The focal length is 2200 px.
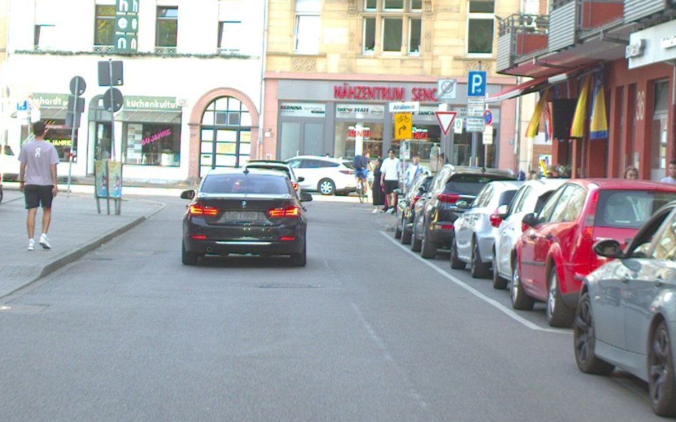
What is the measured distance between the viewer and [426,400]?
1407 centimetres

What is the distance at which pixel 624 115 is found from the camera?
4891cm

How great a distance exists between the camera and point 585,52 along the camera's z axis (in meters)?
48.8

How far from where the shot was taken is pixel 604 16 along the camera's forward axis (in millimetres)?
44016

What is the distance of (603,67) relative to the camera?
5107 centimetres

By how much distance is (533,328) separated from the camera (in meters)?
21.2

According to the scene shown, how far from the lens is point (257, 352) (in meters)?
17.1
